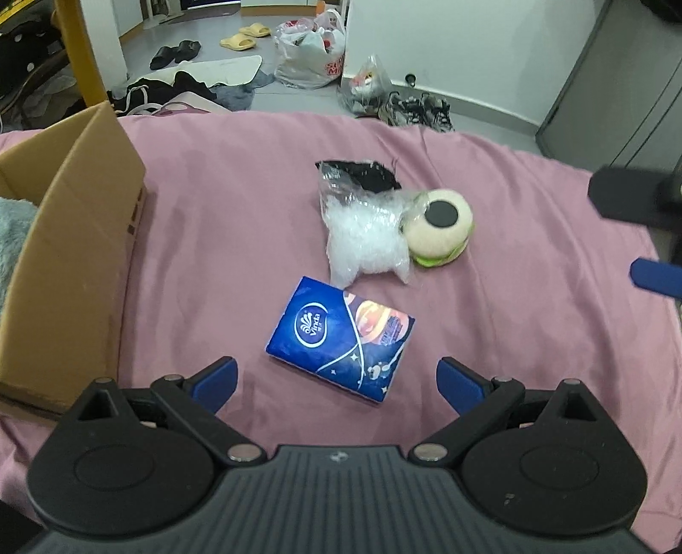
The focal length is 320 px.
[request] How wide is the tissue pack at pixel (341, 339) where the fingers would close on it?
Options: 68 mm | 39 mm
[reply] 68 mm
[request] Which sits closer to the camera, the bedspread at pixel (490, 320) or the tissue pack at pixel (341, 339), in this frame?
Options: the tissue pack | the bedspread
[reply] the tissue pack
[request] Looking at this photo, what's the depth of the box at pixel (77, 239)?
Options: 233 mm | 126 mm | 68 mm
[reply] 126 mm
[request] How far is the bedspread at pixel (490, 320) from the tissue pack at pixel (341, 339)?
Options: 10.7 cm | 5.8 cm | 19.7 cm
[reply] 10.7 cm
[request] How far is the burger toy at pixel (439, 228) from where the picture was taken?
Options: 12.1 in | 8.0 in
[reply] 8.0 in
